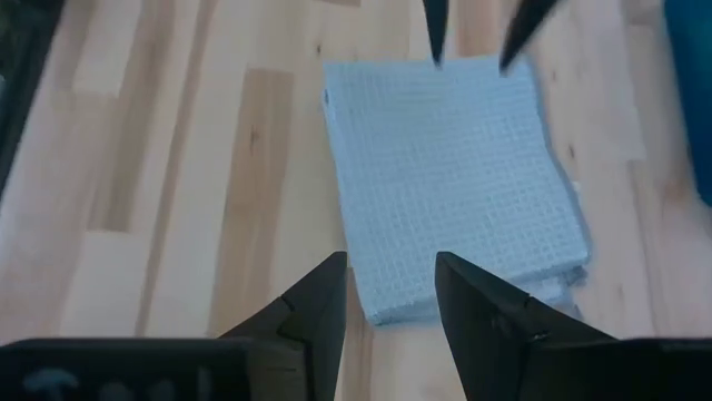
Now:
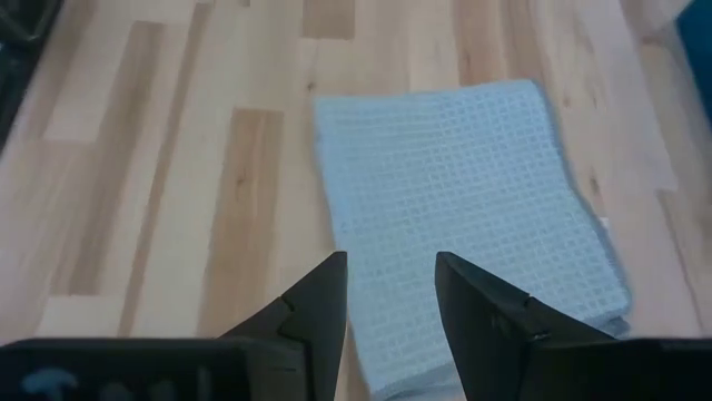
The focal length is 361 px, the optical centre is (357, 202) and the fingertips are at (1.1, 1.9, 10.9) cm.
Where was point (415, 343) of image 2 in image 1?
[406, 281]
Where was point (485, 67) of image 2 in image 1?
[482, 38]
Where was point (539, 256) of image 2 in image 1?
[517, 213]
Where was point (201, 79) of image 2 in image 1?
[216, 38]
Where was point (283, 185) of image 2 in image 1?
[293, 142]
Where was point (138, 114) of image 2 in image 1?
[158, 68]
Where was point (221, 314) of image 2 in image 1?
[237, 257]
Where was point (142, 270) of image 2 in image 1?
[167, 216]
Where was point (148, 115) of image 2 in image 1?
[167, 70]
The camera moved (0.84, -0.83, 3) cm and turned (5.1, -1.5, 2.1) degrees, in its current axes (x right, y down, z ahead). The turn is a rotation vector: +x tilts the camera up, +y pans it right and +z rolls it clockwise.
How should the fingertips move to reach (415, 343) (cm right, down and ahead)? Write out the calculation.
In image 1: (406, 281)
Lens distortion: small
With the camera's turn undone = (406, 281) rotated by (-5.1, 1.5, -2.1) degrees = (420, 314)
Shift in y = 314 - 343 = -29 px
Pixels from centre = 314 - 202 = 112 px
Depth = (focal length · move down - pixels from centre · move ahead) / shift = (361 · (-0.83) - 112 · 3) / (-29) = (-299.63 - 336) / (-29) = -635.63 / (-29) = 21.9 cm
Right of the camera = (x - centre x) · depth / focal length = (415 - 357) · 21.9 / 361 = 3.5 cm
Down from the camera = (y - centre y) · depth / focal length = (343 - 202) · 21.9 / 361 = 8.6 cm
From the fingertips = (right, down, depth) - fingertips = (3.5, 8.6, 21.9) - (1.1, 1.9, 10.9) = (2.4, 6.7, 11.0) cm
Would the fingertips close on that exact spot? no
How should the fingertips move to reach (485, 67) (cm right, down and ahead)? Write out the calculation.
In image 1: (482, 38)
Lens distortion: small
With the camera's turn undone = (482, 38) rotated by (-5.1, 1.5, -2.1) degrees = (483, 70)
Shift in y = 70 - 67 = 3 px, too small to triangulate
Depth by eye ≈ 30.5 cm
Right of the camera = (x - centre x) · depth / focal length = (485 - 357) · 30.5 / 361 = 10.8 cm
Down from the camera = (y - centre y) · depth / focal length = (67 - 202) · 30.5 / 361 = -11.4 cm
From the fingertips = (right, down, depth) - fingertips = (10.8, -11.4, 30.5) - (1.1, 1.9, 10.9) = (9.7, -13.3, 19.6) cm
Would the fingertips close on that exact spot? no
